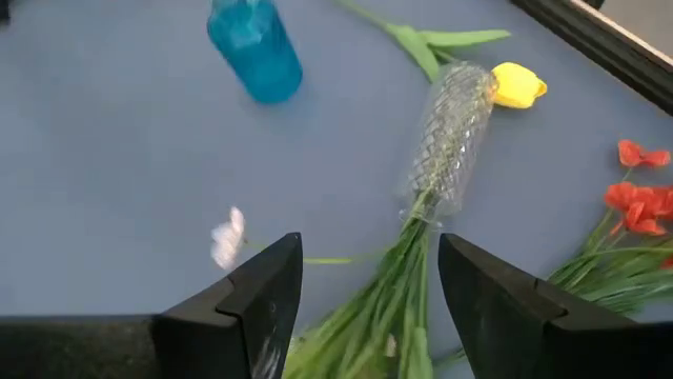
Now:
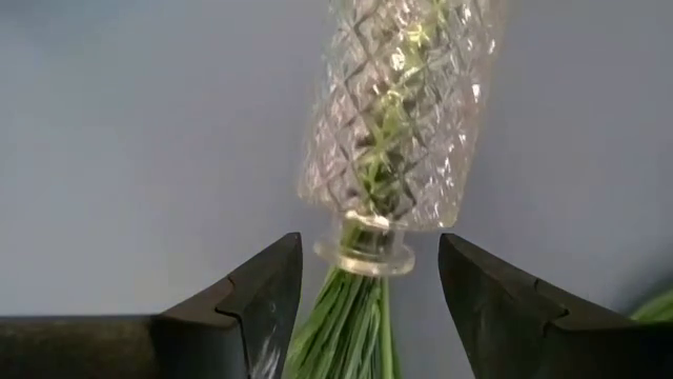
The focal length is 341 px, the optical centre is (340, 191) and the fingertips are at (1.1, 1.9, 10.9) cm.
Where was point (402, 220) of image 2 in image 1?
[436, 208]
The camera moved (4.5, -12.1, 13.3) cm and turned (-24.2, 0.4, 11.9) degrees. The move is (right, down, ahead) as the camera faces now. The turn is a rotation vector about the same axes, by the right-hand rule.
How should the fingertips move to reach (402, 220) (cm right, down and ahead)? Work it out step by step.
Match in image 1: (436, 208)
Lens distortion: small
Without the rotation = (436, 208) rotated by (24.2, -0.4, -11.9) degrees = (427, 36)
Disparity in y = 36 - 220 = -184 px
Pixels from centre = 36 - 191 = -155 px
Depth = (focal length * move down - pixels from centre * move ahead) / disparity = (341 * (-12.1) - (-155) * 13.3) / (-184) = (-4126.1 - (-2061.5)) / (-184) = -2064.6 / (-184) = 11.2 cm
Right of the camera = (x - centre x) * depth / focal length = (402 - 340) * 11.2 / 341 = 2.0 cm
Down from the camera = (y - centre y) * depth / focal length = (220 - 191) * 11.2 / 341 = 1.0 cm
From the fingertips = (right, down, depth) - fingertips = (2.0, 1.0, 11.2) - (1.1, 1.9, 10.9) = (0.9, -0.9, 0.3) cm
Would closing now pinch that exact spot? maybe
